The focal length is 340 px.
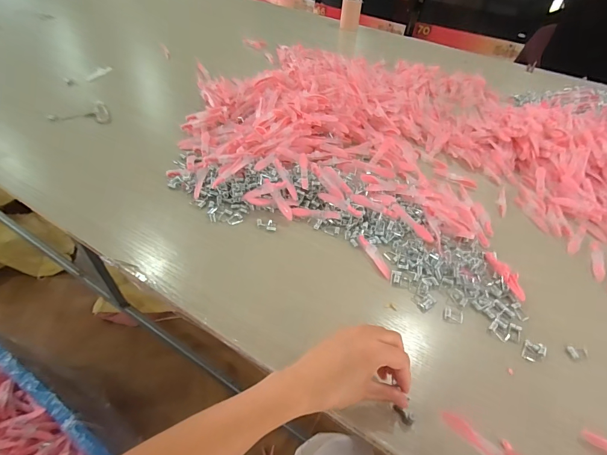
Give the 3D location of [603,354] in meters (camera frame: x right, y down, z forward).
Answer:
(0.349, 0.148, 0.401)

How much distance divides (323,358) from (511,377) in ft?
0.739

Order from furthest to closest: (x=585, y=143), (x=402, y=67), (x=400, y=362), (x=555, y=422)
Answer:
(x=402, y=67), (x=585, y=143), (x=555, y=422), (x=400, y=362)

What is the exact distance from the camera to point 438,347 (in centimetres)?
40.0

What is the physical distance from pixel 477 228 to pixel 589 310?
168 mm

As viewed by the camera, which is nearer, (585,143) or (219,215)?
(219,215)

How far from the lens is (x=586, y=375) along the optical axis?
38.8cm

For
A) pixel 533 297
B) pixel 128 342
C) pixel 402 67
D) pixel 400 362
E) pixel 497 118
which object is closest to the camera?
pixel 400 362

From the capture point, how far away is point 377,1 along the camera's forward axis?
181.4cm

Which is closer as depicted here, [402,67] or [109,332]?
[402,67]

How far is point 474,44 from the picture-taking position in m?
1.730

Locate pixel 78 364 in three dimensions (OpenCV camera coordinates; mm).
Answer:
(-750, 457, 1149)

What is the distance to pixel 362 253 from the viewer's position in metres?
0.494

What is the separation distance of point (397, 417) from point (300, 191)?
0.343 m

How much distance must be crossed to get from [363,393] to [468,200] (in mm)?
399

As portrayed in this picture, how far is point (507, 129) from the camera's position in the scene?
2.203 feet

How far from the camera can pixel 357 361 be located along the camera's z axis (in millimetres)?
309

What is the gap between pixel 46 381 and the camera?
2.218 ft

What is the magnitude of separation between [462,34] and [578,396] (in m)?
1.864

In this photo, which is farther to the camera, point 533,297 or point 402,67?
point 402,67

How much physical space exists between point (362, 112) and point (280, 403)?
1.915ft

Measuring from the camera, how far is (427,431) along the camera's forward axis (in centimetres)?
34.2

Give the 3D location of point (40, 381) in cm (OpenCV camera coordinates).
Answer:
(-51.3, 30.1, 67.3)
